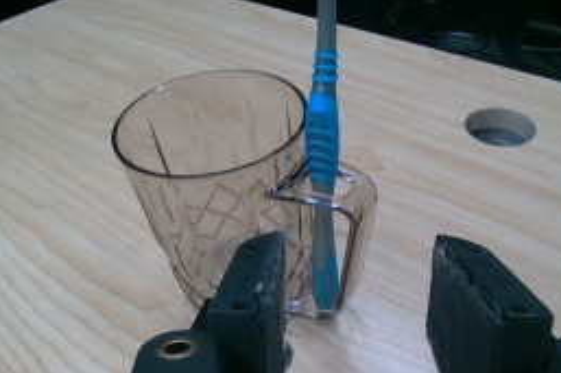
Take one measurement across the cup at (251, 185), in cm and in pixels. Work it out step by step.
Real span ≈ 12.8 cm
Endpoints: (196, 74), (318, 318)
Span in pixels = sqrt((318 - 196)^2 + (318 - 74)^2) = 273 px
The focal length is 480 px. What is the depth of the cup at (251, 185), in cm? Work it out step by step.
Depth = focal length * real span / span in pixels = 480 * 12.8 / 273 = 22.5 cm
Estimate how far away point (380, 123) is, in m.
0.356
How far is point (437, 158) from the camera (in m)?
0.324
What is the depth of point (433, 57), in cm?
42.2
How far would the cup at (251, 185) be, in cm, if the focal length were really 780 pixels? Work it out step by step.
Depth = focal length * real span / span in pixels = 780 * 12.8 / 273 = 36.6 cm
